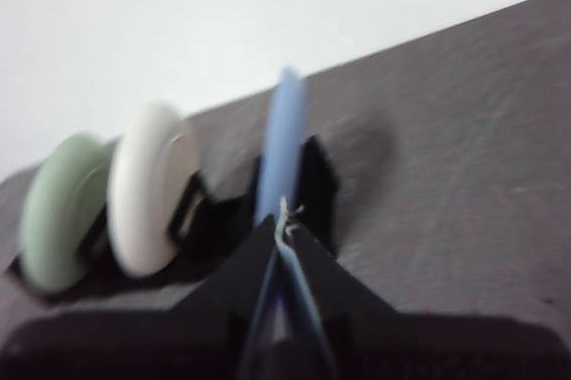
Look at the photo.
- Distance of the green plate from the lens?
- about 48.9 cm
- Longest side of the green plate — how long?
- about 18.4 cm
